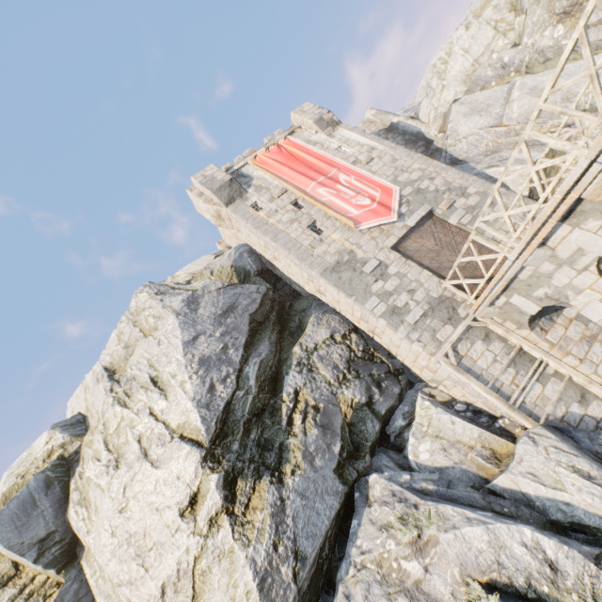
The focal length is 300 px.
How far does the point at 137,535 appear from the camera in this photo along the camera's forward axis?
356 inches

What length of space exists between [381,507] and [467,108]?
21123 mm

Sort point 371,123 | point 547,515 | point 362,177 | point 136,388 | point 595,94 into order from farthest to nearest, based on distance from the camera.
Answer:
1. point 371,123
2. point 362,177
3. point 136,388
4. point 547,515
5. point 595,94

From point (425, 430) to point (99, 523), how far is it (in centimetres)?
1147

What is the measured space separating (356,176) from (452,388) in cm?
1079

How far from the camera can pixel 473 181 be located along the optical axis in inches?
559

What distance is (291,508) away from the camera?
800cm

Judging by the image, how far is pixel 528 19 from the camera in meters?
17.0

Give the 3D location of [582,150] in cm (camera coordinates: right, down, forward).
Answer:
(522, -280, 558)

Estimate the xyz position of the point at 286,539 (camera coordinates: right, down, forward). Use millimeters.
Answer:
(-365, 5963, 7527)

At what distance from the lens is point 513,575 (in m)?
5.98

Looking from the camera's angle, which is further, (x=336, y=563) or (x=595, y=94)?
(x=336, y=563)

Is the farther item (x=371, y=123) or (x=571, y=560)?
(x=371, y=123)

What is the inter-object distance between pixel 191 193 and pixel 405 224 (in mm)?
11275

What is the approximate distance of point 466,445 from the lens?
9148mm

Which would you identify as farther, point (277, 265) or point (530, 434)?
point (277, 265)

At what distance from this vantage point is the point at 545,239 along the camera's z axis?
739 cm

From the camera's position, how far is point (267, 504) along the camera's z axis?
8.04m

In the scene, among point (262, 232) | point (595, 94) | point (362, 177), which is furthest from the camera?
point (362, 177)

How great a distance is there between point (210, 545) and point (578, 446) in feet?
32.9

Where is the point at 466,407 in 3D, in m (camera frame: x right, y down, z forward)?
(5.71, 3.69, 10.41)

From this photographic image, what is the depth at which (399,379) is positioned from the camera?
37.9 feet

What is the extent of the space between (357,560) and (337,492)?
1.51 m
